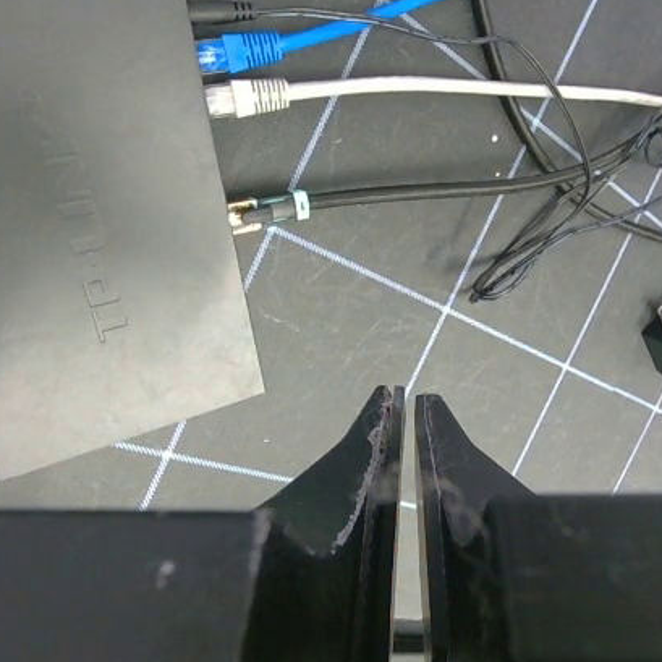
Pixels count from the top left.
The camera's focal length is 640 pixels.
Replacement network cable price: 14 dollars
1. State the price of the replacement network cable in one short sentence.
The replacement network cable costs 14 dollars.
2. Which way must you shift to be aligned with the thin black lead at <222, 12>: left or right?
left
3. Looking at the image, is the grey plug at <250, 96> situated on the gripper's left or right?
left
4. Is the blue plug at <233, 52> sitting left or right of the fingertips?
left
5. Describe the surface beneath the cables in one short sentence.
It is a dark grey, slightly scuffed surface marked with a grid of pale lines.
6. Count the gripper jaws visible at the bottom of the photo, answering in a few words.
Two jaws
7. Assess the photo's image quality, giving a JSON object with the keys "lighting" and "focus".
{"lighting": "bright", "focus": "slightly soft"}
